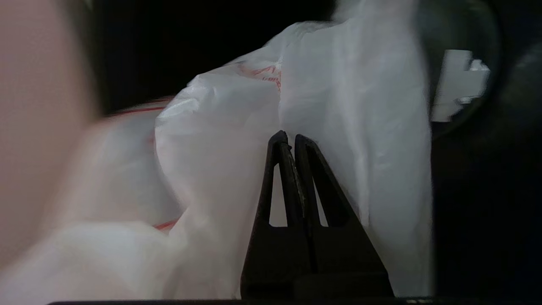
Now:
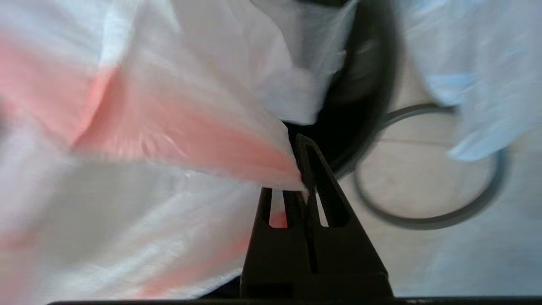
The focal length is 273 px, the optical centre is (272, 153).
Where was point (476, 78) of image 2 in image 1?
out of view
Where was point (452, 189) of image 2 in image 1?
out of view
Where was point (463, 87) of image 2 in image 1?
out of view
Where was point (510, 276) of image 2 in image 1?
out of view
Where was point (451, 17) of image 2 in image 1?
out of view
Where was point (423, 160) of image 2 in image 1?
out of view
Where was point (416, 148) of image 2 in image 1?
out of view
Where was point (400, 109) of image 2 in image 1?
out of view
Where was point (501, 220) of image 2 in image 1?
out of view
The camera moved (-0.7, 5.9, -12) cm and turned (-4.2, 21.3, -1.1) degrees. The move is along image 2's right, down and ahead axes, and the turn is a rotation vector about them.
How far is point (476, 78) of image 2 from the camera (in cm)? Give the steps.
In image 1: out of view, so can't triangulate
Depth ≈ 31.4 cm
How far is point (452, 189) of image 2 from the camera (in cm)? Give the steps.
In image 1: out of view, so can't triangulate
Depth ≈ 50.5 cm
